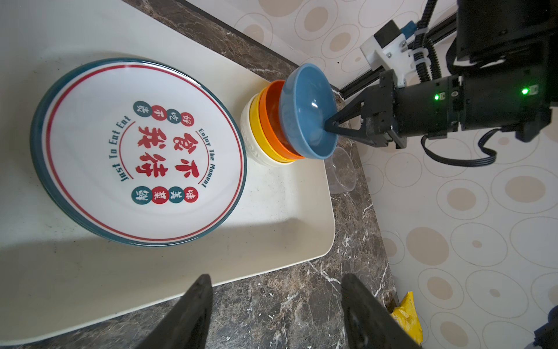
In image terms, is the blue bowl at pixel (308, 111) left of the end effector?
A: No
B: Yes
A: No
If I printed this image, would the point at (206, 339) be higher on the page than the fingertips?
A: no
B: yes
A: no
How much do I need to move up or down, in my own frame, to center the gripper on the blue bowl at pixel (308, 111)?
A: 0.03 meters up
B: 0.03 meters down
A: 0.03 meters up
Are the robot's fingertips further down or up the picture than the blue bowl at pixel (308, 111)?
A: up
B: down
B: down
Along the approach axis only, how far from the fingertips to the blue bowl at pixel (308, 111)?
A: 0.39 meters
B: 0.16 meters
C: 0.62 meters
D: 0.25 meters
D: 0.25 meters
